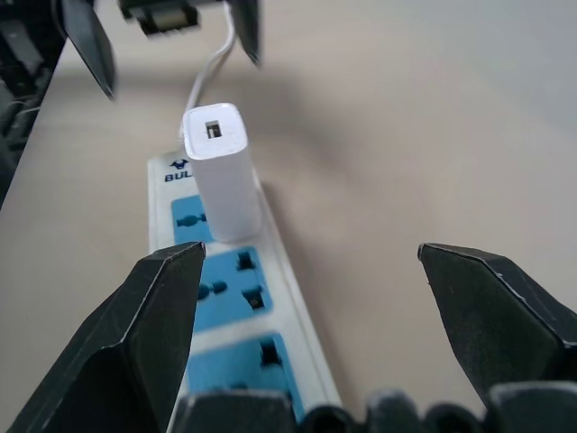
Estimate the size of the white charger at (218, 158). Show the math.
Physical span: about 6.1 cm
Edges: (208, 105), (235, 240)
Span in the image = sqrt((235 - 208)^2 + (240 - 105)^2) = 138 px
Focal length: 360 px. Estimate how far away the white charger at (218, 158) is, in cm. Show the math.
Distance = focal length * physical span / span in the image = 360 * 6.1 / 138 = 15.9 cm
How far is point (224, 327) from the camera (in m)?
0.137
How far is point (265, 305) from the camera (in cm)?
14.5
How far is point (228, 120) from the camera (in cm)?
15.0
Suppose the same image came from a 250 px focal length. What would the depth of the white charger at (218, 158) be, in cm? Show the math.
Distance = focal length * physical span / span in the image = 250 * 6.1 / 138 = 11.1 cm
